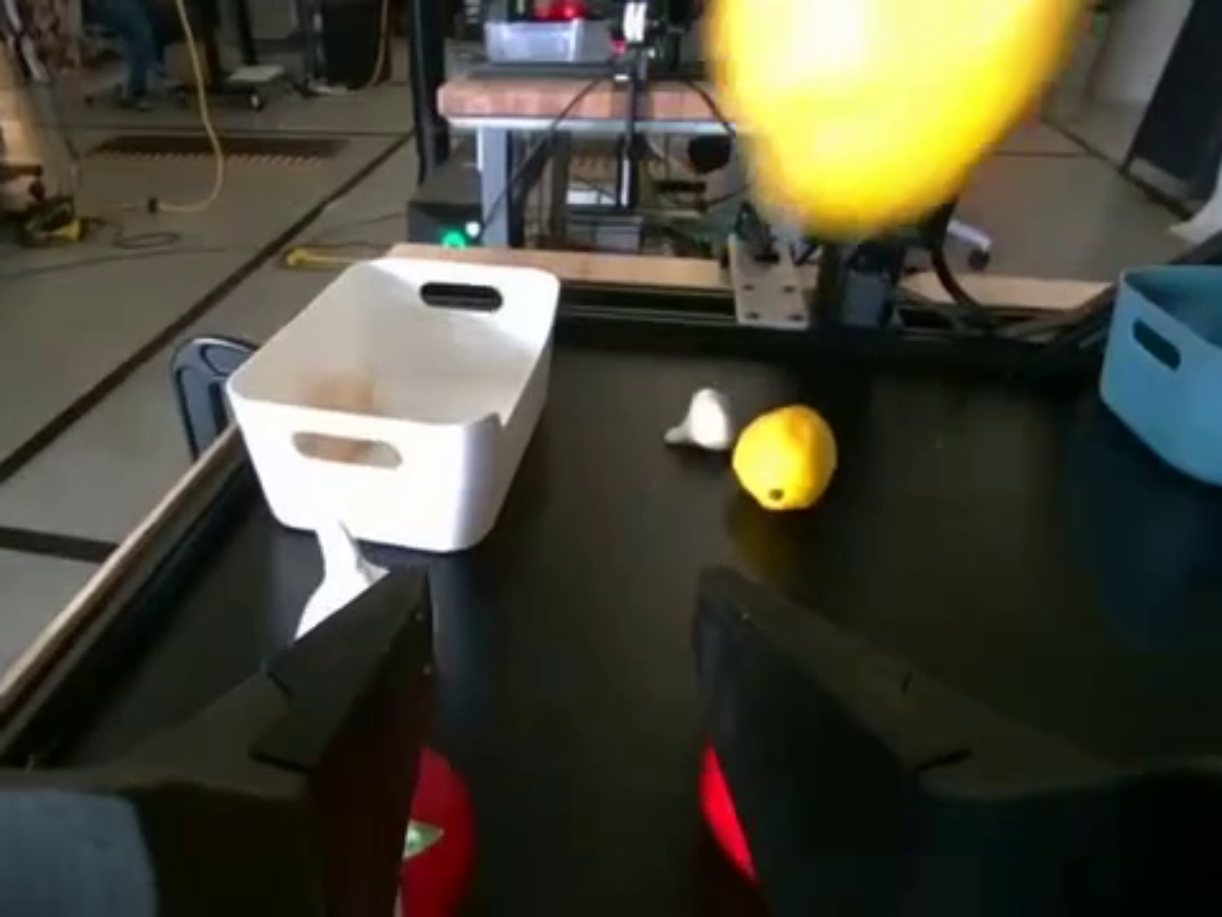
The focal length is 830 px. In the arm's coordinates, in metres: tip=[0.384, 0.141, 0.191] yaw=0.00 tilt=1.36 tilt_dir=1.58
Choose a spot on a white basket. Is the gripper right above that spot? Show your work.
White basket: at (385, 396)
Where the gripper would land: below the image
Error right in the image: about -0.087 m
Error up in the image: about 0.368 m
Image right, in the arm's axes = (cos(yaw), sin(yaw)) = (cos(0.00), sin(0.00)) = (1.000, 0.000)
Image up, in the arm's axes = (-sin(yaw), cos(yaw)) = (0.000, 1.000)
Move = error right * image right + error up * image up = -0.087 * (1.000, 0.000) + 0.368 * (0.000, 1.000) = (-0.087, 0.368) m
Goal = tip + move = (0.384, 0.141) + (-0.087, 0.368) = (0.297, 0.509) m
Distance to move = sqrt((-0.087)^2 + 0.368^2) = 0.378 m
Lined up (within 0.02 m)? 0.378 >= 0.02, so no
